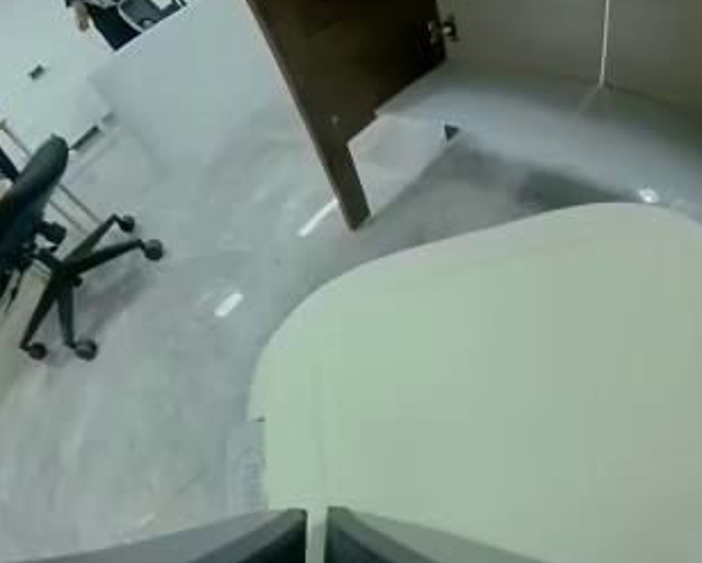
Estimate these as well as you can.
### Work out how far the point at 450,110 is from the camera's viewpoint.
63 cm

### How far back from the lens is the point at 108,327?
92 cm

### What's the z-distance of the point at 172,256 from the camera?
102 cm

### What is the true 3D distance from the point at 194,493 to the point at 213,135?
145 cm

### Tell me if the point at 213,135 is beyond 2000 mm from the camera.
no

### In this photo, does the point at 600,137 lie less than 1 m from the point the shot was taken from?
yes

